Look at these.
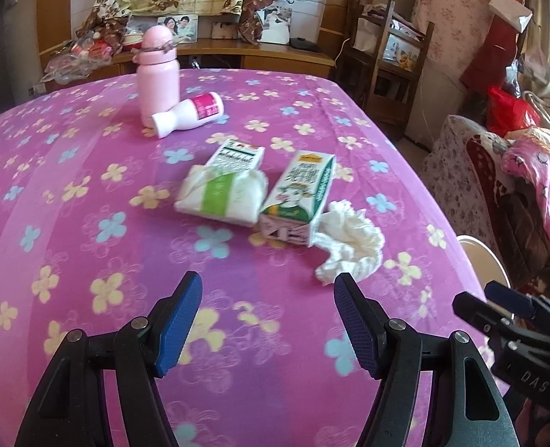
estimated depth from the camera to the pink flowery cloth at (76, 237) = 19 cm
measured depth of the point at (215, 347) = 16 cm
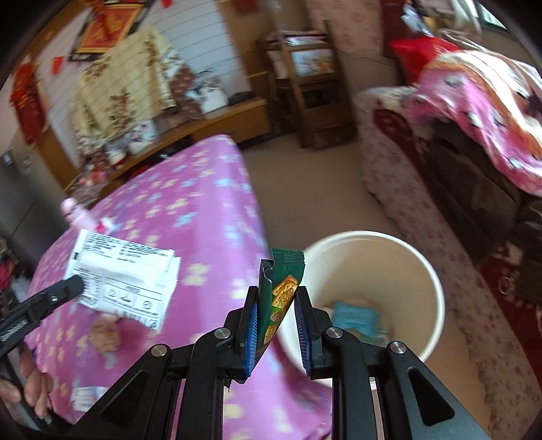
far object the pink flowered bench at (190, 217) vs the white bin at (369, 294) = the white bin
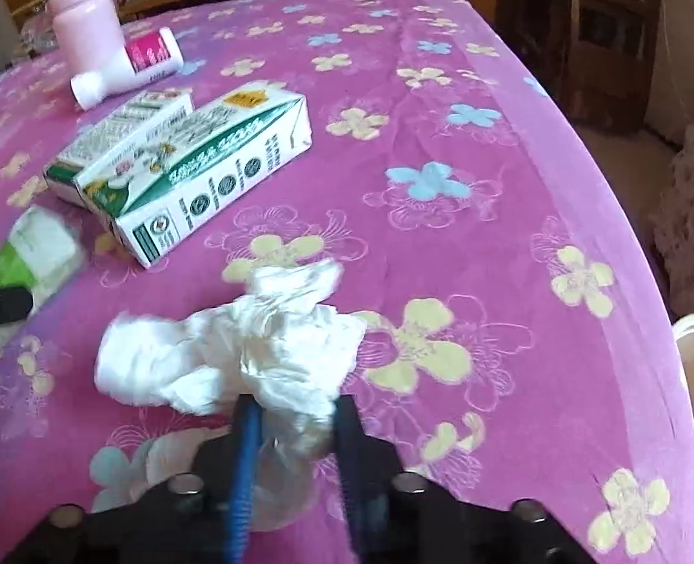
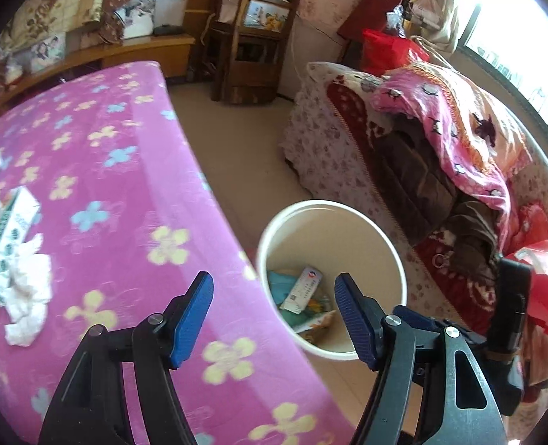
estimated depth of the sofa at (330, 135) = 69 cm
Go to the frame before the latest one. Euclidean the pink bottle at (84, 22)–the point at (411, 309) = 40 cm
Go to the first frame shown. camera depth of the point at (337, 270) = 20 cm
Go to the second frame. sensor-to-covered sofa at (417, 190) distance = 49 cm
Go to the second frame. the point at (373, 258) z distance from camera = 38 cm
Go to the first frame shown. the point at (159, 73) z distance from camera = 27 cm
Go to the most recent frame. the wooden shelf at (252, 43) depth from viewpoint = 99 cm
